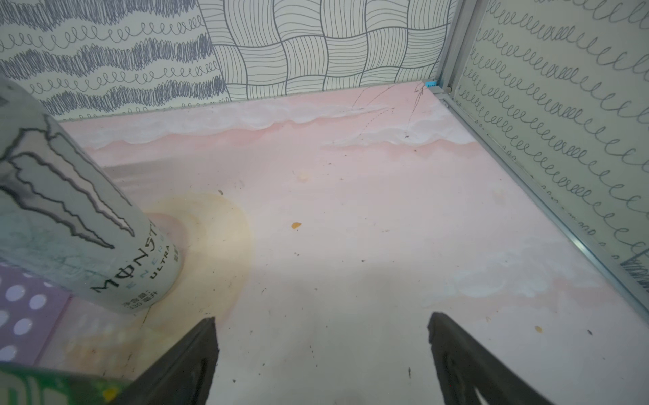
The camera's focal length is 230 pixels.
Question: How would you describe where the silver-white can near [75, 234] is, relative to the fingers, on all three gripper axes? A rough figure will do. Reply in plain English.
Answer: For the jaws to reach the silver-white can near [75, 234], they need to travel 125 mm left, 21 mm up and 31 mm forward.

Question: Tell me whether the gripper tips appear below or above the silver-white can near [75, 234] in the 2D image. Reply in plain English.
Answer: The gripper tips appear below the silver-white can near [75, 234] in the 2D image.

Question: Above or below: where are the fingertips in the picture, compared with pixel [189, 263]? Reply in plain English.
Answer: In the picture, the fingertips are below pixel [189, 263].

